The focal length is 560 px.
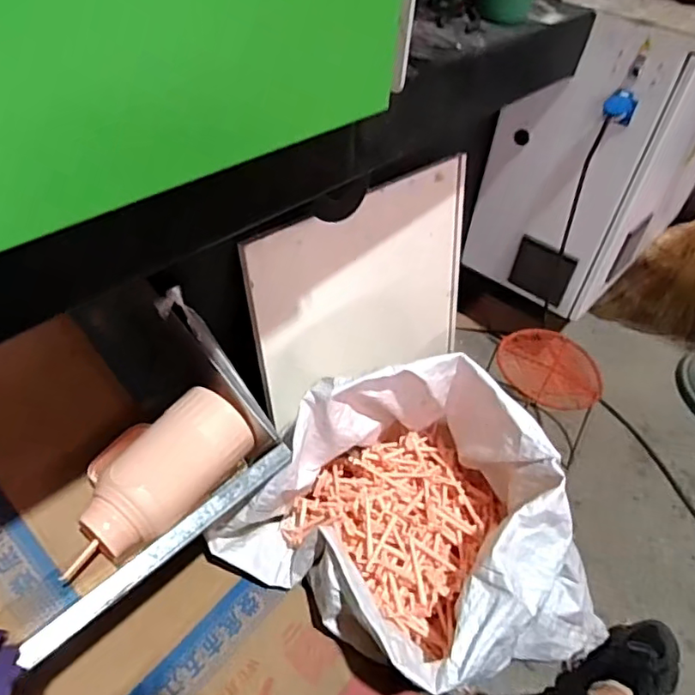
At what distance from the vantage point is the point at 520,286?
4.659ft

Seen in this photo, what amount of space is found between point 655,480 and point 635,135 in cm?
76.9

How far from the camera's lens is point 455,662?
2.229 ft

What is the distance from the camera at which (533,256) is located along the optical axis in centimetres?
135.0

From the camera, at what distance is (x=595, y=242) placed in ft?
4.168

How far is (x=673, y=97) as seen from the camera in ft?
3.402

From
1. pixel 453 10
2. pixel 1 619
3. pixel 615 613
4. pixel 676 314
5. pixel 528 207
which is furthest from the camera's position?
pixel 676 314

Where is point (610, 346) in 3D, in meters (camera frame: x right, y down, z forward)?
(0.754, -0.004, 1.609)

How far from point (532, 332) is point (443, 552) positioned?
58.8 centimetres

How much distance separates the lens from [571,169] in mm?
1188

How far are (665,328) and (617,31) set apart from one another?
95.9cm

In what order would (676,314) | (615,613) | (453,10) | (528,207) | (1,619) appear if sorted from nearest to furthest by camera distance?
(1,619) < (453,10) < (615,613) < (528,207) < (676,314)

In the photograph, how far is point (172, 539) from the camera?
0.717 meters

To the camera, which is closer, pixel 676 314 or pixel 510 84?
pixel 510 84

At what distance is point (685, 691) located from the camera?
959 millimetres

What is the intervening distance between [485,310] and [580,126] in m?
0.597

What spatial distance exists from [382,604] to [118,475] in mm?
411

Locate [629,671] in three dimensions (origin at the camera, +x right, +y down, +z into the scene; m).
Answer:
(0.452, 0.519, 0.900)

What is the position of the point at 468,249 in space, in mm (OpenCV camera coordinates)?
(322, -260, 1487)

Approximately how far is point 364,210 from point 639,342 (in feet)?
3.387

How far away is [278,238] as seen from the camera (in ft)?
2.910

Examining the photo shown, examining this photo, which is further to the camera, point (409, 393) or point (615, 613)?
point (615, 613)

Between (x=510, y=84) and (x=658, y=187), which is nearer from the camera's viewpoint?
(x=510, y=84)
